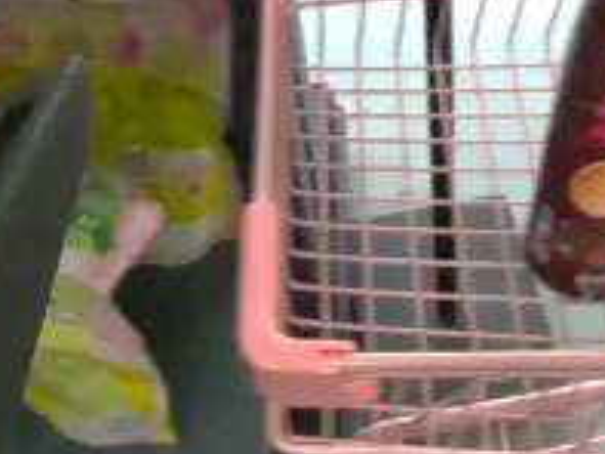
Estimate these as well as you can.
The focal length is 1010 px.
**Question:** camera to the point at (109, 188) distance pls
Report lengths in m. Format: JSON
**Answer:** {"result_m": 0.518}

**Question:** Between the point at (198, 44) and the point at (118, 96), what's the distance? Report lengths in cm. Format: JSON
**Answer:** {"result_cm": 5.1}

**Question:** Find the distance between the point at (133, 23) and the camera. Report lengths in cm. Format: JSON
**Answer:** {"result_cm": 49.1}

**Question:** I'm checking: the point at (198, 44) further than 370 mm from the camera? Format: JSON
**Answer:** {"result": true}

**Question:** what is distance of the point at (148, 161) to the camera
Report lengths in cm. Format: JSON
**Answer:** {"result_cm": 52.9}

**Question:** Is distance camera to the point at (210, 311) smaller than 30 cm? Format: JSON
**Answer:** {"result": false}

